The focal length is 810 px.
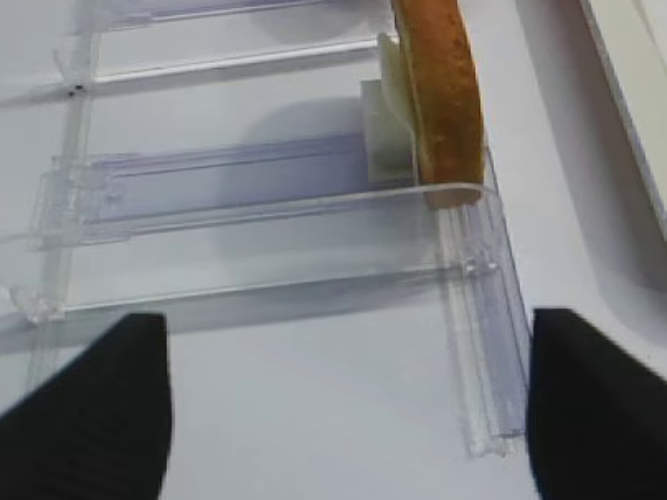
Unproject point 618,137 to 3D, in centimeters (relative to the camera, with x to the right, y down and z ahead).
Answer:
(11.9, -4.7, 33.4)

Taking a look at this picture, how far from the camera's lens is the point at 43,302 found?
0.322 meters

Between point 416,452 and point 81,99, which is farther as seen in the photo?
point 81,99

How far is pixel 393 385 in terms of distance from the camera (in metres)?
0.292

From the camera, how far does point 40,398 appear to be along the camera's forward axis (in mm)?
93

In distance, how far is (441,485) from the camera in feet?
0.898

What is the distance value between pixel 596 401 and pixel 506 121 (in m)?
0.264

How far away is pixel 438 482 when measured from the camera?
0.900 ft

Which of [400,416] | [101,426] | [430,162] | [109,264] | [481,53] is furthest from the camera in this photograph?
[481,53]

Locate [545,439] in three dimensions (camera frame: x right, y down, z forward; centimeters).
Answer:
(2.9, 2.6, 11.3)

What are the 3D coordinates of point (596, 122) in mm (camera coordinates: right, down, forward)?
(112, -54, 339)

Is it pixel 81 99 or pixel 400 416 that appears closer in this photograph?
pixel 400 416

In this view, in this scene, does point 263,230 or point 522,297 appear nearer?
point 522,297

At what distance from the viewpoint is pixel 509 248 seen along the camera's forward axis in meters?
0.313

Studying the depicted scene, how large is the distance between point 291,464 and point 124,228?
12.1cm

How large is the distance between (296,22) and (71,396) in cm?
31.9

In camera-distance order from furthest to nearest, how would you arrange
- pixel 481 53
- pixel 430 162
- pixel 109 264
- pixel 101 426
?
pixel 481 53 → pixel 109 264 → pixel 430 162 → pixel 101 426

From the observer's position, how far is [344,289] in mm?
312

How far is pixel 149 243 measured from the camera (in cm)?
33.1

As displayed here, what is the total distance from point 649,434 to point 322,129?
0.280 m

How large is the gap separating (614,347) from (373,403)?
0.635 ft

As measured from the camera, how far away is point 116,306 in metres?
0.319

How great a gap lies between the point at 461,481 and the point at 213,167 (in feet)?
0.532
